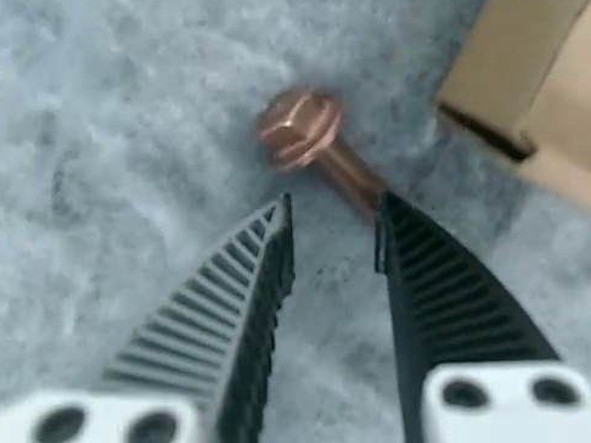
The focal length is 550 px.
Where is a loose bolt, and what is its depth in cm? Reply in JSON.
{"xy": [303, 130], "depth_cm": 12.2}
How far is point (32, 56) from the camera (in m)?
0.12
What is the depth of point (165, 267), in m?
0.13
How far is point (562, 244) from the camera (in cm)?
15.3
